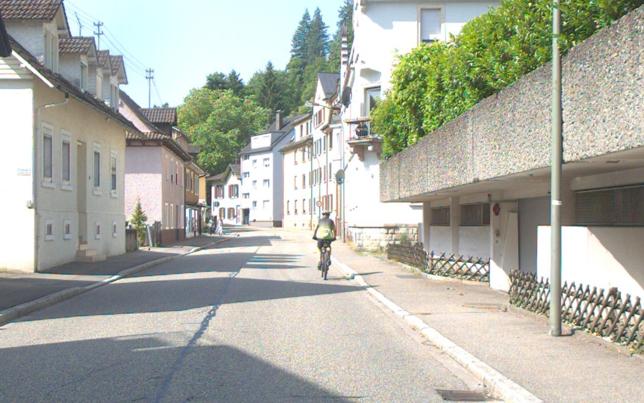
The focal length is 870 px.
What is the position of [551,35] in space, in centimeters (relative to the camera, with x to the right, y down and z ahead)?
(295, -204, 1148)

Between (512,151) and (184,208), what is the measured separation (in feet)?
159

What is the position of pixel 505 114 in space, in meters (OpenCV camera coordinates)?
(2.90, -1.31, 14.00)

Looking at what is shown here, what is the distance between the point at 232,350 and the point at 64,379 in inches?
88.5

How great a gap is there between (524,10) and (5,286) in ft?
44.5

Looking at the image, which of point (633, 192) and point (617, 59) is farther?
point (633, 192)

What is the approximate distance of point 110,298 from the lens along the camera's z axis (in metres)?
18.5

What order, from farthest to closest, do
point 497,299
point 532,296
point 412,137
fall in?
1. point 412,137
2. point 497,299
3. point 532,296

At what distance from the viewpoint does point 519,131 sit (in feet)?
43.5

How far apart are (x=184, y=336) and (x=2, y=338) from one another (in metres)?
2.88

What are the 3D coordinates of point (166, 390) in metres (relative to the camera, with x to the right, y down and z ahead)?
(-1.37, 1.59, 7.65)

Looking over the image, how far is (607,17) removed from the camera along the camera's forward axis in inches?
386

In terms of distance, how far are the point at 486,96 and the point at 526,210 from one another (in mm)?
5059

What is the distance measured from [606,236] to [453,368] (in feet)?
14.4

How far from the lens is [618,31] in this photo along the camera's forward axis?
31.2 ft

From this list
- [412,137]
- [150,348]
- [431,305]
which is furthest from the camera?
[412,137]

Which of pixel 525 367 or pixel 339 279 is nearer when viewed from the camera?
pixel 525 367

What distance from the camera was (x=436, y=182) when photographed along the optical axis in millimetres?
20121

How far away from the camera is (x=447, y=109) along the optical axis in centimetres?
2008

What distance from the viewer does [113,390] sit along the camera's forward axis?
304 inches

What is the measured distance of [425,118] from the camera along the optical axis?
2245 cm

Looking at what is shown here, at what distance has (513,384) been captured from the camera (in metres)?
8.00

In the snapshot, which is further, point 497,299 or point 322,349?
point 497,299
